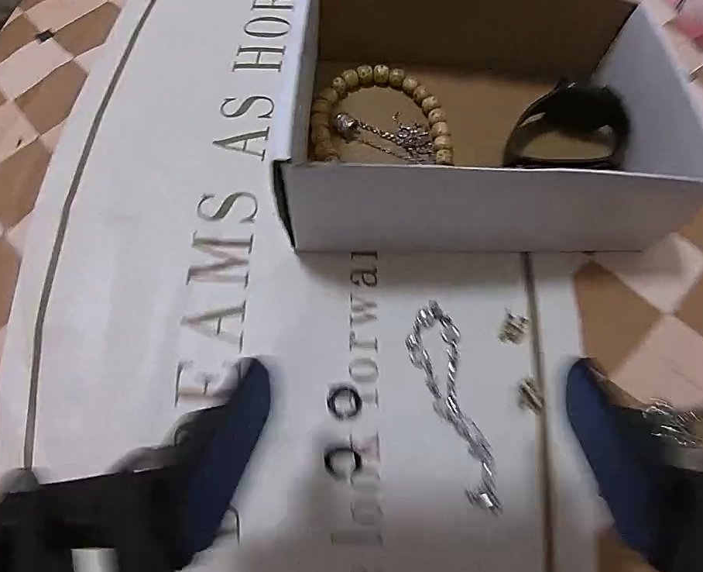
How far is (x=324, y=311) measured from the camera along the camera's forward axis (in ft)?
0.651

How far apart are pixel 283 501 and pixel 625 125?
243 mm

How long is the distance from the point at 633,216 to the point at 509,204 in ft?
0.207

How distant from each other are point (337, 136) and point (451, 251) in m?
0.080

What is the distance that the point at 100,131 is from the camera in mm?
225

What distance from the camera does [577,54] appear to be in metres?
0.226

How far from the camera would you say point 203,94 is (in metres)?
0.234

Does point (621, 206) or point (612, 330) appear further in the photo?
point (612, 330)

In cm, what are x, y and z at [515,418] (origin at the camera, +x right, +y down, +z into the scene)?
(6.7, 5.7, 18.5)

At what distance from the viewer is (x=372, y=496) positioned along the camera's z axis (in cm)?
17.4

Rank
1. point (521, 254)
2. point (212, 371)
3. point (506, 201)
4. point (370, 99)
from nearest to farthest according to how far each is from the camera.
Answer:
point (506, 201)
point (212, 371)
point (521, 254)
point (370, 99)

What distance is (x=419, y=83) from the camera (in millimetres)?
233

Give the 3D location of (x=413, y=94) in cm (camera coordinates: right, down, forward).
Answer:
(3.1, -9.9, 23.2)

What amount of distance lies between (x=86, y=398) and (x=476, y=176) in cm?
18.2

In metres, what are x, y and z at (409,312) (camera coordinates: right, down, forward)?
(0.024, 0.011, 0.200)

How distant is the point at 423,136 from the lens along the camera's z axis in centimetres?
22.7

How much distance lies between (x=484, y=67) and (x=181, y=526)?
10.28 inches

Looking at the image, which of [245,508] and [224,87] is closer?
[245,508]

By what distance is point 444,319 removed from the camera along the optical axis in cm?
19.9

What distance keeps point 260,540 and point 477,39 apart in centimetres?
26.1

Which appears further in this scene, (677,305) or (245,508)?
(677,305)

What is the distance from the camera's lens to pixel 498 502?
17.3 centimetres

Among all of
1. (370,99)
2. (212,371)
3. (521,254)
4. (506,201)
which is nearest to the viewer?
(506,201)
